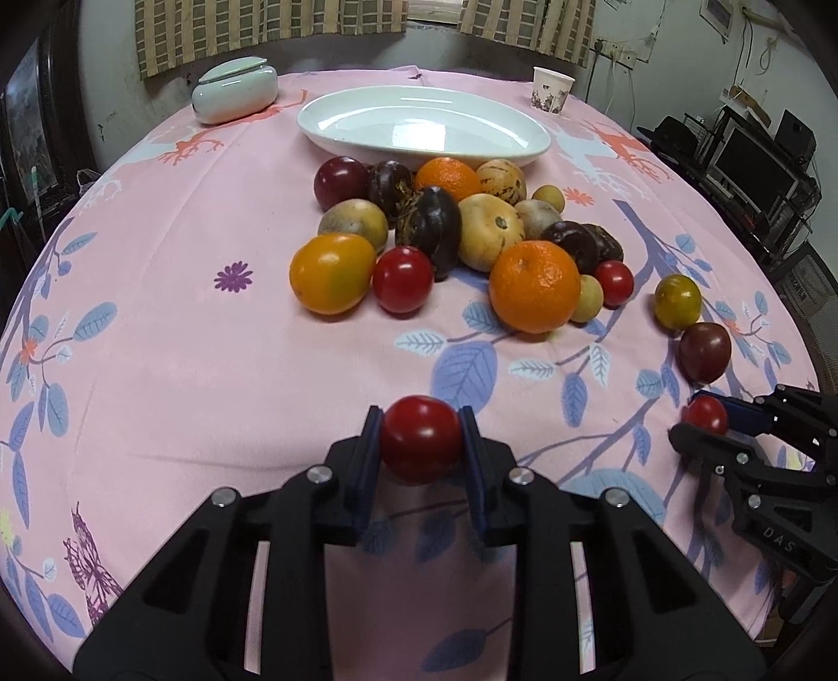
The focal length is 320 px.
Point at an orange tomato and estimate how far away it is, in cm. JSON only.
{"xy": [333, 273], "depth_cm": 13.7}
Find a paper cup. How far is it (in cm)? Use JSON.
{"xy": [551, 89], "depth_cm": 37.9}
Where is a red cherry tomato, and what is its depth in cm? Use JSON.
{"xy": [420, 438], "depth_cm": 10.2}
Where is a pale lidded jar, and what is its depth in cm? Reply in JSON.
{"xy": [234, 95], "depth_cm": 29.7}
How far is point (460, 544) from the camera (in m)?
0.100
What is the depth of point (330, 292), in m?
0.139
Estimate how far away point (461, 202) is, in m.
0.170
